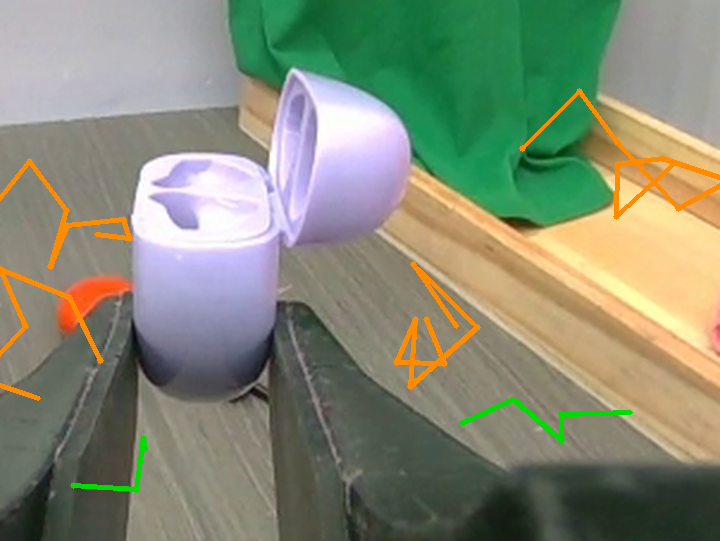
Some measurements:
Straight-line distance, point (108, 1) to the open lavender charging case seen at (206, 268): six hundred fifty millimetres.
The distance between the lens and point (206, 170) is one hundred thirty-five millimetres.
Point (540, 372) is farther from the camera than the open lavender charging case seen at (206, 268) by four hundred ten millimetres.
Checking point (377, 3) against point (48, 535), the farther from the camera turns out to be point (377, 3).
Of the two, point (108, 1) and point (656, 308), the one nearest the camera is point (656, 308).
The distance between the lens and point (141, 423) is four hundred forty-four millimetres.
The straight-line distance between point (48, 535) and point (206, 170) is seventy millimetres.
